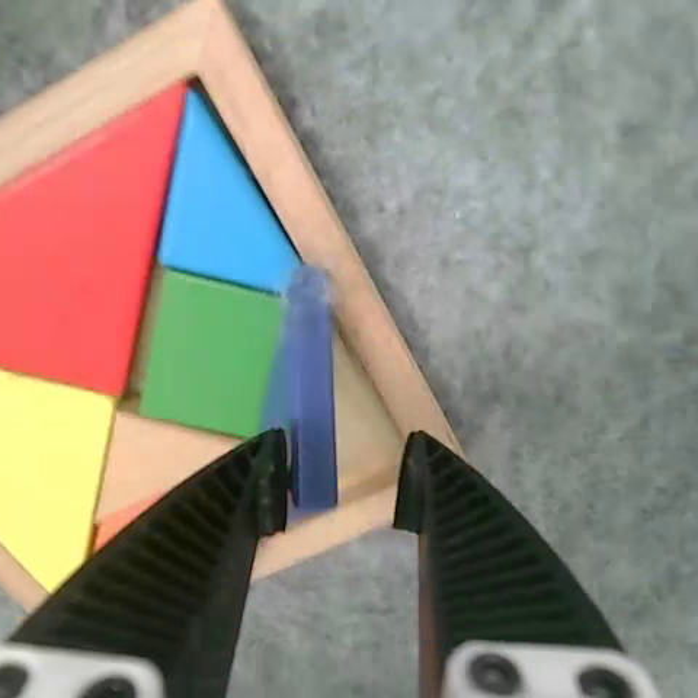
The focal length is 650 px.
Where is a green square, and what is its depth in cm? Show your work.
Location: (217, 330)
Edges: (152, 342), (270, 366)
Size in the image = sqrt((270 - 152)^2 + (366 - 342)^2) = 120 px
True size ≈ 2.6 cm
Depth = focal length * true size / size in the image = 650 * 2.6 / 120 = 14.1 cm
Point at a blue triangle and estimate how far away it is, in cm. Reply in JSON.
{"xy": [224, 233], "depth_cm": 13.5}
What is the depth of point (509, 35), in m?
0.131
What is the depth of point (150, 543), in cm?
9.7
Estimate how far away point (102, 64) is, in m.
0.124
